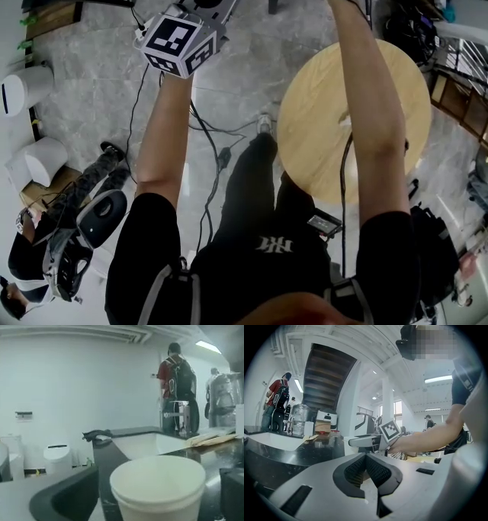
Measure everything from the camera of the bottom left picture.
true distance the spot at (75, 369) to the spot at (92, 390) (metres): 0.6
the spot at (70, 452) vs the spot at (141, 419) closest: spot at (70, 452)
the spot at (70, 452) distance from the spot at (89, 369) (metres): 1.6
